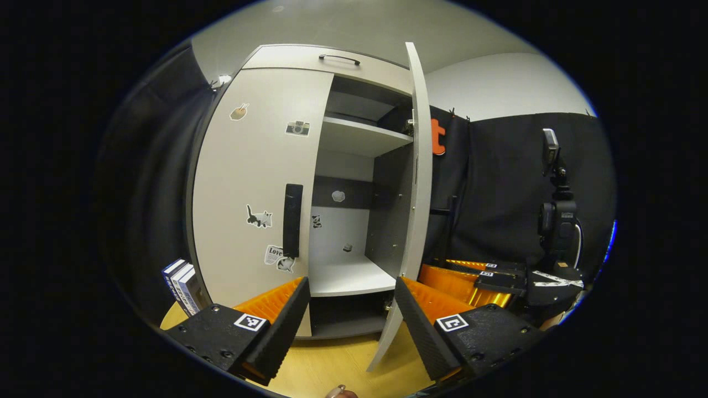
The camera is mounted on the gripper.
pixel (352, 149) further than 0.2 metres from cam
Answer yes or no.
yes
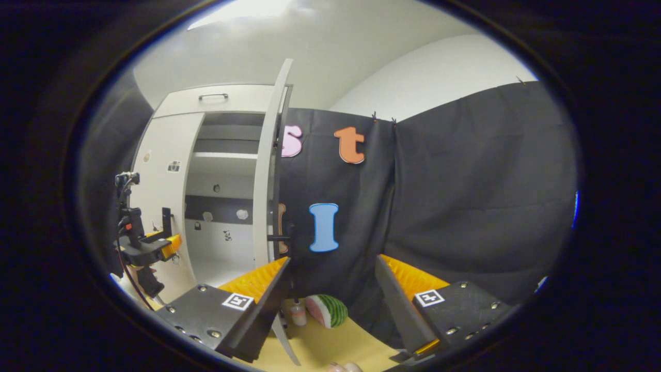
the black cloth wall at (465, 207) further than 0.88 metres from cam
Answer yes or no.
no
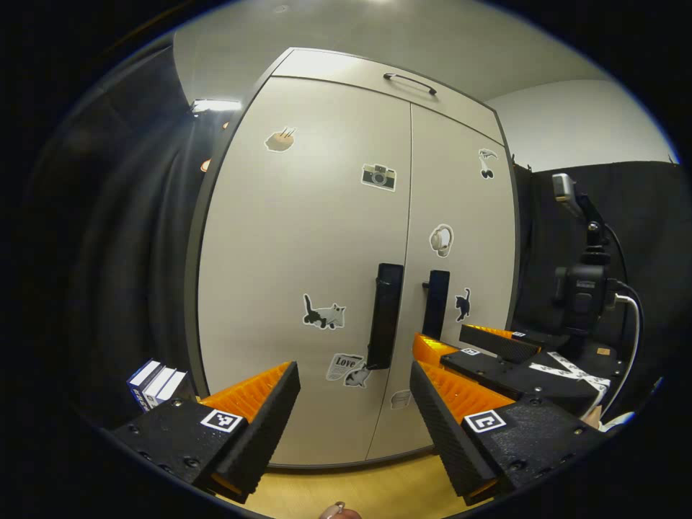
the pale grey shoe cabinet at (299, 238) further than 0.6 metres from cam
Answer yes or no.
no
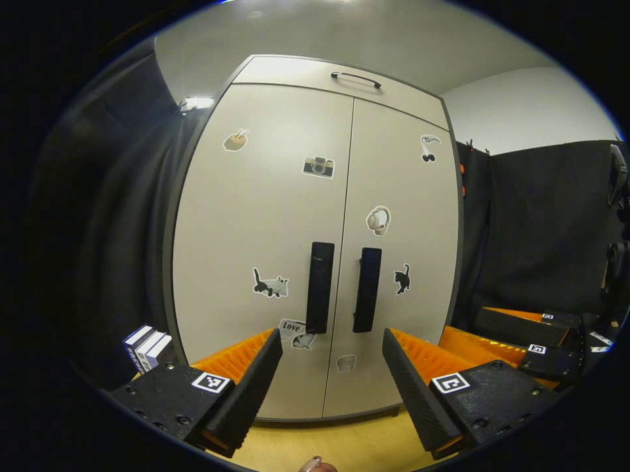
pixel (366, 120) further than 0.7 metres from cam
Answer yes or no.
no
